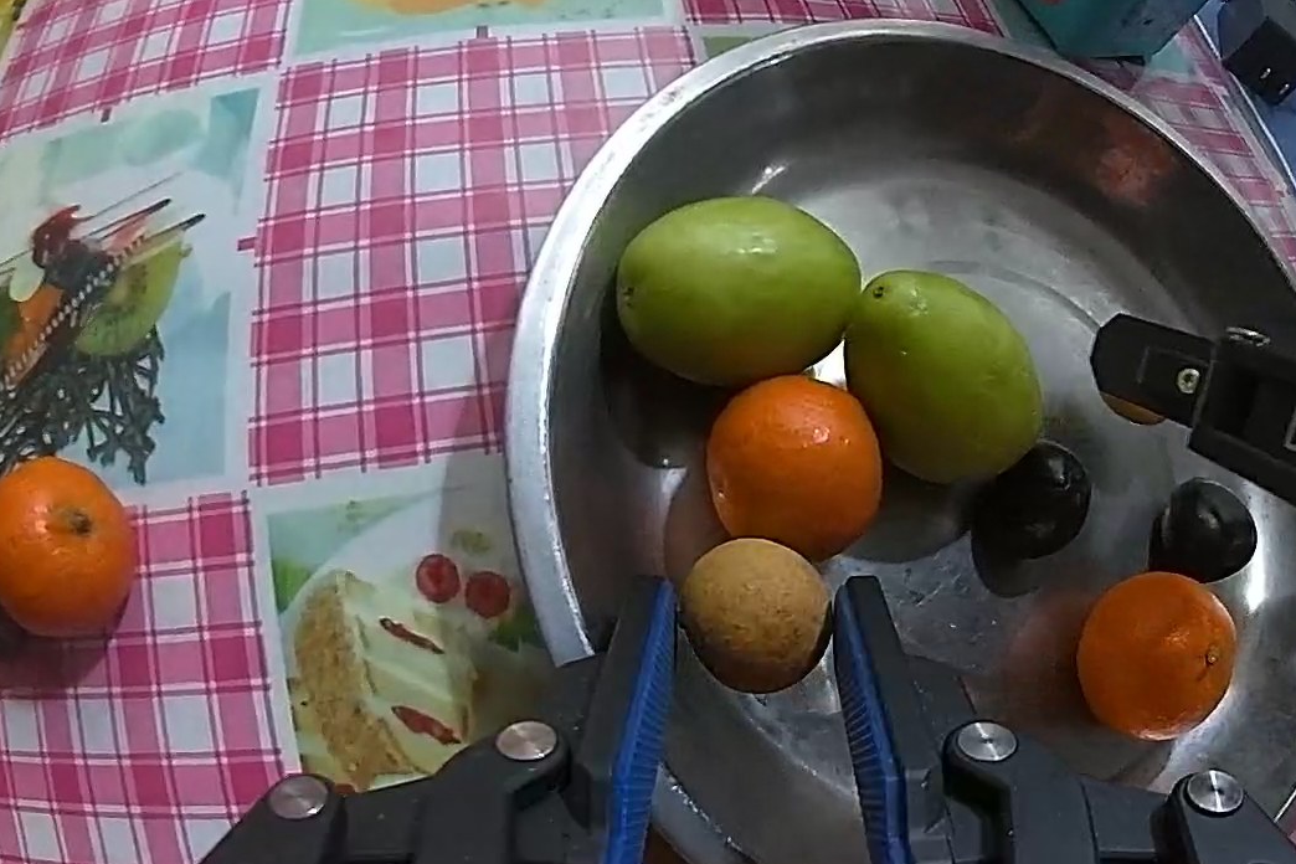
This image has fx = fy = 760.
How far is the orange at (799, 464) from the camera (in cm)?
13.9
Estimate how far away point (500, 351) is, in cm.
16.2
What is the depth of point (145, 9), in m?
0.171
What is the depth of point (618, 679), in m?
0.091
